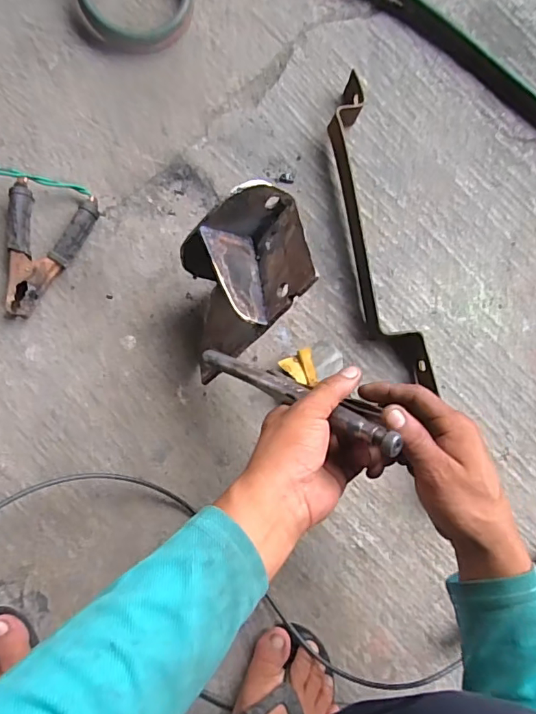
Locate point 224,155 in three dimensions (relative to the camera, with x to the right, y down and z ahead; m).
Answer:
(-0.051, -0.236, 0.574)

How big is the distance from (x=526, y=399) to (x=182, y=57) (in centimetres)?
57.6

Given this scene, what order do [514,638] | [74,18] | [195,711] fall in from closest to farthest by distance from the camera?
[514,638] < [195,711] < [74,18]

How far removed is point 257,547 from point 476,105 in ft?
1.95

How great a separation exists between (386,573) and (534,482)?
204 mm

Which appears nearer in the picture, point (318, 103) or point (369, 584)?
point (369, 584)

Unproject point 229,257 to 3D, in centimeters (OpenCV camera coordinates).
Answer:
(-3.6, -9.2, 45.3)

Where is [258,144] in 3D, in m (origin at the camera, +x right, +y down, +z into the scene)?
(-0.012, -0.251, 0.580)

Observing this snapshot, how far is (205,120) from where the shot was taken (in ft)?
1.89

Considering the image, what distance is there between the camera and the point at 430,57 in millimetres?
618

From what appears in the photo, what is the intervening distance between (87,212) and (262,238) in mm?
198

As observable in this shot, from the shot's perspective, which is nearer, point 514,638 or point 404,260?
point 514,638

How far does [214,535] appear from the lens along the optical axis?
0.31 m

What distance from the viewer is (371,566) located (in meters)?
0.54

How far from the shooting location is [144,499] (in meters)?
0.52

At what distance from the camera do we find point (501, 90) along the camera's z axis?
0.62 meters

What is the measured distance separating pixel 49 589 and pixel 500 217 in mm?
661

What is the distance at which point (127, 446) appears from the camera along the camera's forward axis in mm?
524

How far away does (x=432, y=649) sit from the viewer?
536mm

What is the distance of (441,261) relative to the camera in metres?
0.59

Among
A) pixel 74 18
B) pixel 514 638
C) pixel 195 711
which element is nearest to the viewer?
pixel 514 638

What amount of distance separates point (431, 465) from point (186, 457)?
27.4 centimetres

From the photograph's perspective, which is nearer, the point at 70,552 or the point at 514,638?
the point at 514,638
